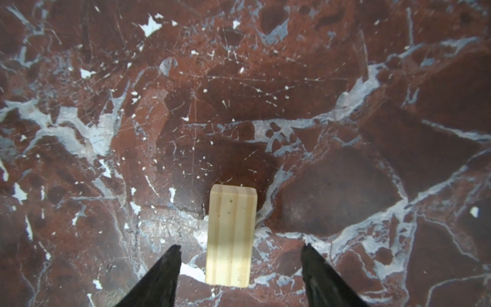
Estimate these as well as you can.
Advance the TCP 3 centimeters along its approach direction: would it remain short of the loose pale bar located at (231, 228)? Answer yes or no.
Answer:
No.
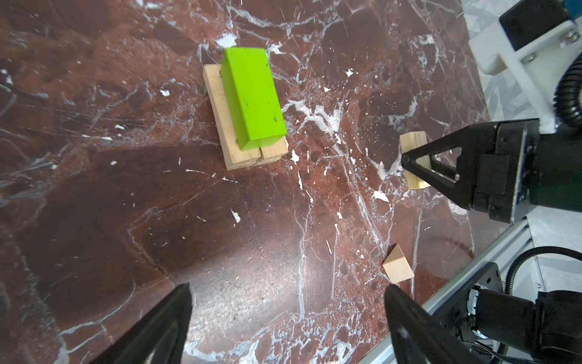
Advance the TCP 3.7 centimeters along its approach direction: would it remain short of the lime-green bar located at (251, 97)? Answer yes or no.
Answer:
Yes.
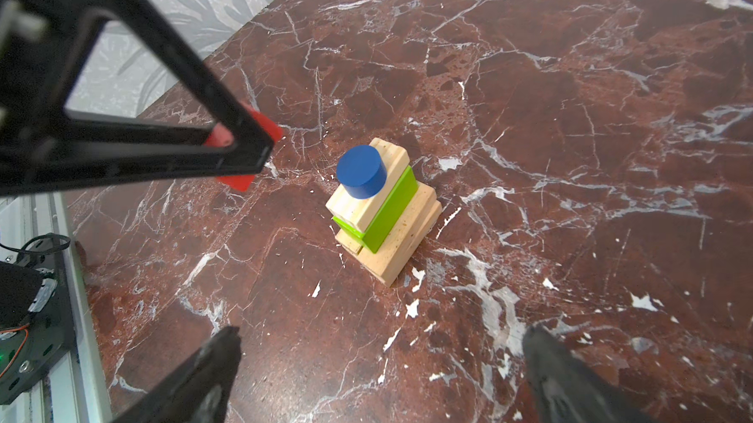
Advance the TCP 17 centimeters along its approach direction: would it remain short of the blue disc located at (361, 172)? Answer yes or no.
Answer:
No.
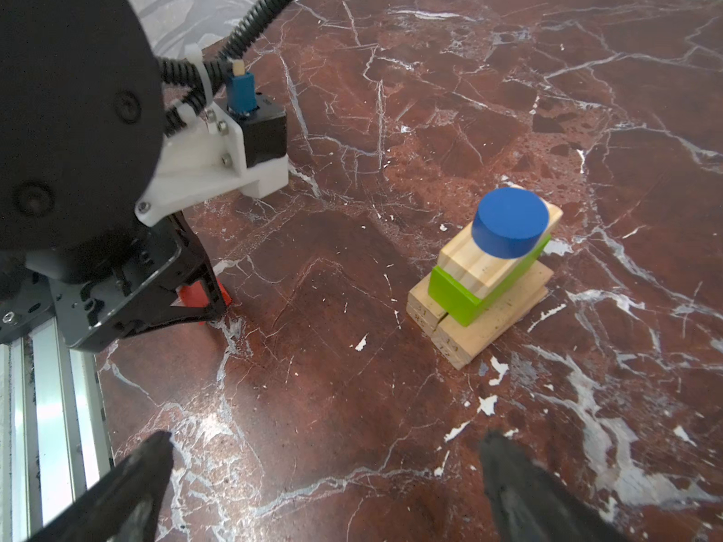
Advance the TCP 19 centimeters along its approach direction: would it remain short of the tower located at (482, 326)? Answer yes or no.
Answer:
No.
